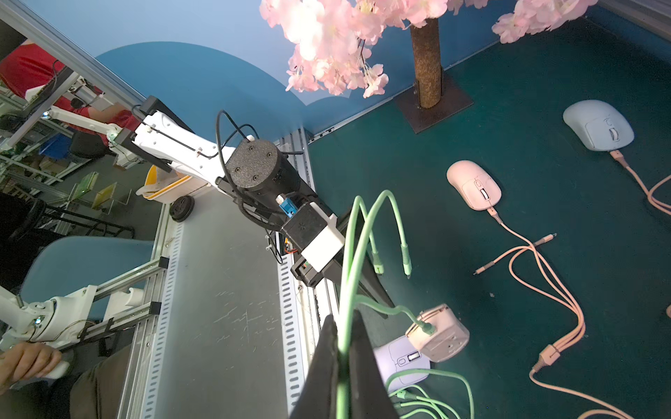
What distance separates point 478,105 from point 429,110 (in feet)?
0.355

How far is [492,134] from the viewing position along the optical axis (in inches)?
19.93

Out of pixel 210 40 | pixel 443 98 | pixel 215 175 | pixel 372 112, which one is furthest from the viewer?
pixel 372 112

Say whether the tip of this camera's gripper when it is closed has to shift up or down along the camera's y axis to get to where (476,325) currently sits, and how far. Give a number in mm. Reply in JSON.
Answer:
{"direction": "down", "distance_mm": 143}

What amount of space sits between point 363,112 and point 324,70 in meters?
0.285

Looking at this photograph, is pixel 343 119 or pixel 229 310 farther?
pixel 343 119

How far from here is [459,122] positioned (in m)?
0.552

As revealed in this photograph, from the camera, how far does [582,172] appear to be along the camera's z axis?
0.412 m

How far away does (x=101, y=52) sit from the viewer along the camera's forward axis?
0.512m

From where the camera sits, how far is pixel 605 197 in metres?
0.384

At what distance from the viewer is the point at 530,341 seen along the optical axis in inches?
13.58

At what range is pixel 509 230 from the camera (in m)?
0.414

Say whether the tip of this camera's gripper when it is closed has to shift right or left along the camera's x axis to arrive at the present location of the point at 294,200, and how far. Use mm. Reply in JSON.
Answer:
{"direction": "left", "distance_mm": 49}

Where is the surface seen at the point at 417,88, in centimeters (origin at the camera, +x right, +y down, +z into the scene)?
(19.4, -23.8, 56.1)

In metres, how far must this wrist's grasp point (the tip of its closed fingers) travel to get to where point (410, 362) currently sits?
0.347

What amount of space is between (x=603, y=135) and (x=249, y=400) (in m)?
0.781

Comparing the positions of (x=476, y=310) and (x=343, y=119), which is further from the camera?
(x=343, y=119)

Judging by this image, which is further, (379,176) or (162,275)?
(162,275)

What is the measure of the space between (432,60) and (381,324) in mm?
497

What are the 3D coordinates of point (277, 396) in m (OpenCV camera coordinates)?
(-0.111, 0.351, 0.441)

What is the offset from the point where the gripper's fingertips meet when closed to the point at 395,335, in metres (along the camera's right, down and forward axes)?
(0.103, 0.177, 0.317)

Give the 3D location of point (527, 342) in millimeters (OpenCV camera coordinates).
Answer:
(281, 201, 345)

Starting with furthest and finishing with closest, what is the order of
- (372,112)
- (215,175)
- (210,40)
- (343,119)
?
(343,119), (372,112), (210,40), (215,175)

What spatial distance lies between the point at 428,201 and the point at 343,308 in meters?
0.454

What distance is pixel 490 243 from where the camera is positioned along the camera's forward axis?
1.372 feet

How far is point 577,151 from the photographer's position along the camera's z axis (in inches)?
16.88
